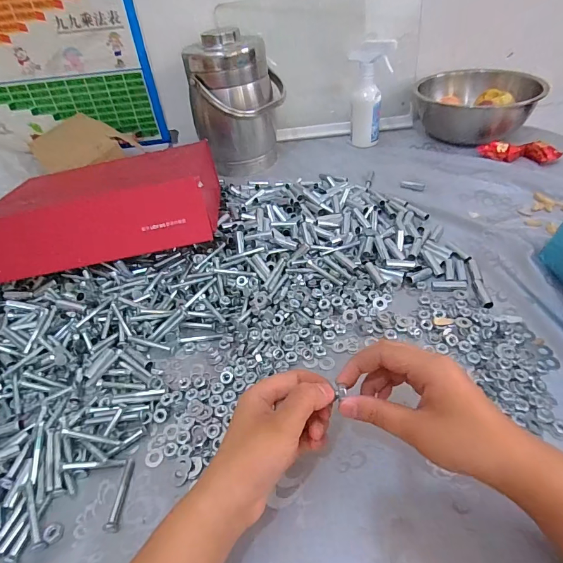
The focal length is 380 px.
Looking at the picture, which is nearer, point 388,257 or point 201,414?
point 201,414

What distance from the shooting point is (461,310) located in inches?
16.84

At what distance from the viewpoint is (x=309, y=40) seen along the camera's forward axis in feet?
2.582

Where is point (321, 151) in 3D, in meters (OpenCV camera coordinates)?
(0.084, -0.278, 0.807)

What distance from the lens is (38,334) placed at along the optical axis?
432mm

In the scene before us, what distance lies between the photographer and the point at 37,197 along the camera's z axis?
528 millimetres

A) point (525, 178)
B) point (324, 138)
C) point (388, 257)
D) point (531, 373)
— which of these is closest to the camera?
point (531, 373)

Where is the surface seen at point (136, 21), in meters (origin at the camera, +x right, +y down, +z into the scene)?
(-0.276, -0.494, 0.719)

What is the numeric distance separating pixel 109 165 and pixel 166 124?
1.091ft

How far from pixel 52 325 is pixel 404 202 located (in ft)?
1.723

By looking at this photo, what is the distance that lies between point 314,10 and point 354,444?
2.642 feet

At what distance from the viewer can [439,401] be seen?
242 millimetres

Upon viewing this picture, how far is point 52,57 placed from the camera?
2.427 ft

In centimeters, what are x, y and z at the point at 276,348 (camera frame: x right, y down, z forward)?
(-0.5, 7.3, 40.8)

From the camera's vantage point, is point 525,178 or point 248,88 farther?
point 248,88

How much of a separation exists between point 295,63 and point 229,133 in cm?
24.4

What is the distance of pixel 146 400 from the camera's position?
37.6 centimetres

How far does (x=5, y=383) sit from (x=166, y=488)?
22.6cm

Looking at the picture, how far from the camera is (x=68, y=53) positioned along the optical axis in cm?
73.7

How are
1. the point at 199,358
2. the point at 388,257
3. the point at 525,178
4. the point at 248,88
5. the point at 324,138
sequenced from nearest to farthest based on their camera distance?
the point at 199,358
the point at 388,257
the point at 525,178
the point at 248,88
the point at 324,138

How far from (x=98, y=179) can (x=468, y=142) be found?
678mm

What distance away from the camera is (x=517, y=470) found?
8.80 inches

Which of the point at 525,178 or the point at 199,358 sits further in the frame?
the point at 525,178
